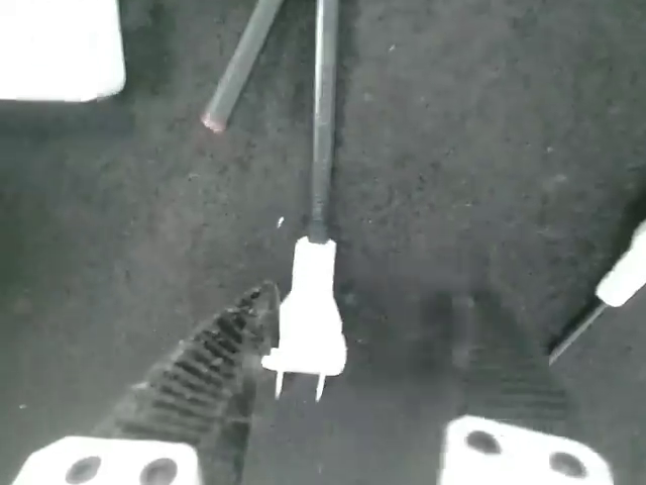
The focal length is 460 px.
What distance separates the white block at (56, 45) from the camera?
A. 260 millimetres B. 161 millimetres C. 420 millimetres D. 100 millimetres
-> D
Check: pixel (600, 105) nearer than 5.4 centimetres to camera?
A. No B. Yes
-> A
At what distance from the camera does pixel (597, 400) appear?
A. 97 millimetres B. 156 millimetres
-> B
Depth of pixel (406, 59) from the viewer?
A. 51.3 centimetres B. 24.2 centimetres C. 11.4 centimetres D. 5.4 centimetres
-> C
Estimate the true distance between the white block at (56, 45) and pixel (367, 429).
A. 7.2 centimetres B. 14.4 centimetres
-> B
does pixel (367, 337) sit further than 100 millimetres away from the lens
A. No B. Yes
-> B
